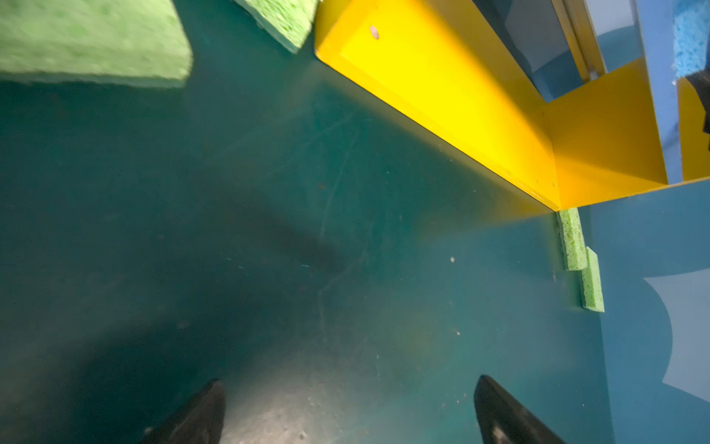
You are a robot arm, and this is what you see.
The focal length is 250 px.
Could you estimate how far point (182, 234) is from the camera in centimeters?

10.6 centimetres.

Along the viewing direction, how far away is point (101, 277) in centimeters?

Looks like 9.0 centimetres.

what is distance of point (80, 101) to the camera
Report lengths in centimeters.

Close to 9.3 centimetres.

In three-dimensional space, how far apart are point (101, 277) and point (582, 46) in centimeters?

About 63.5 centimetres.

